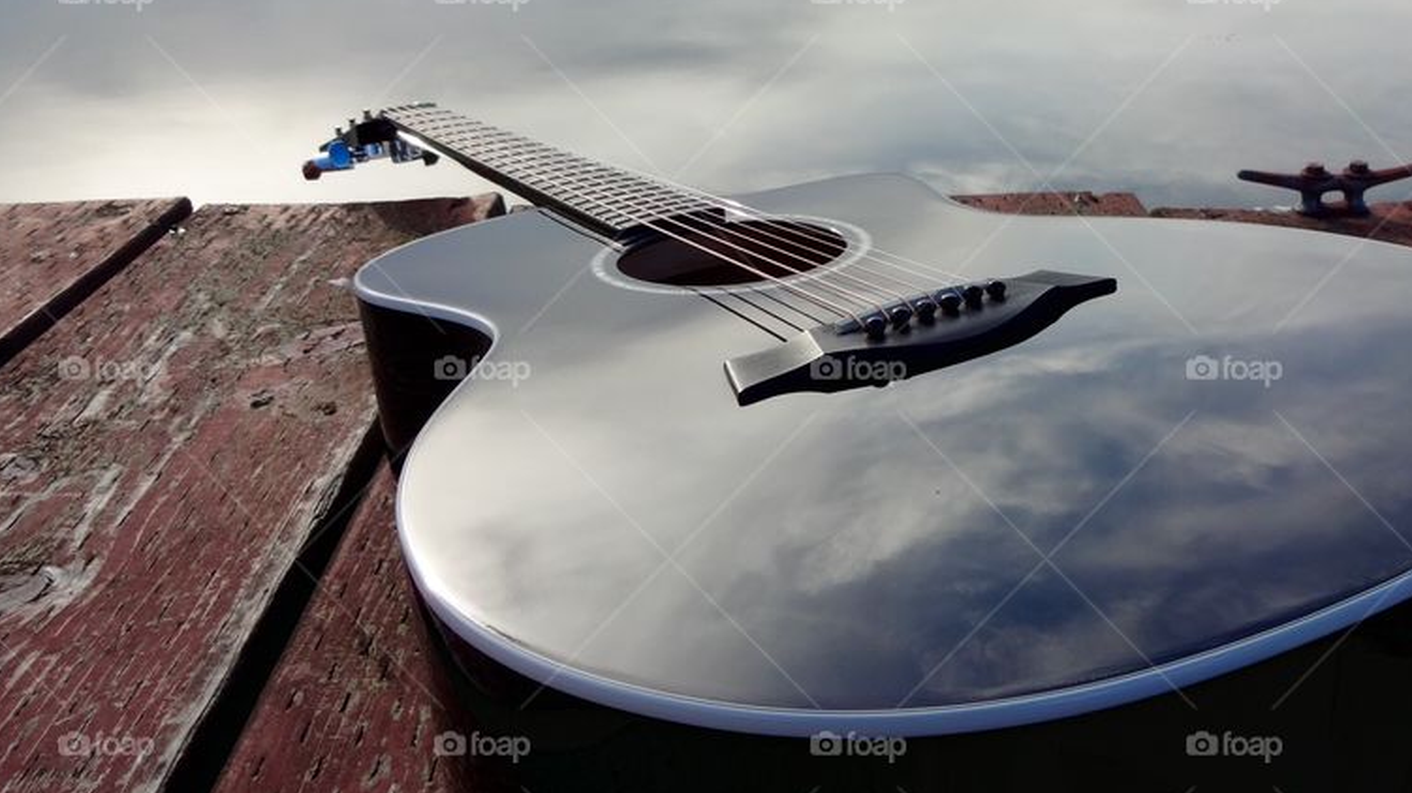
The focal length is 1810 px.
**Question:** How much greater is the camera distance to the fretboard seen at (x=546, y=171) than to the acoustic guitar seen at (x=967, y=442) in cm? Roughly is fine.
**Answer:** 38

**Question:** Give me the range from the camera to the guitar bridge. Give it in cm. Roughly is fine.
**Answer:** 78

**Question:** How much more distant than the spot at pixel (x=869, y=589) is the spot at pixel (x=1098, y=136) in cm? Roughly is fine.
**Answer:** 82

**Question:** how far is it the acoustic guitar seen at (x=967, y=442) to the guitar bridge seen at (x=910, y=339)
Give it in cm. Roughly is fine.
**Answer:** 9

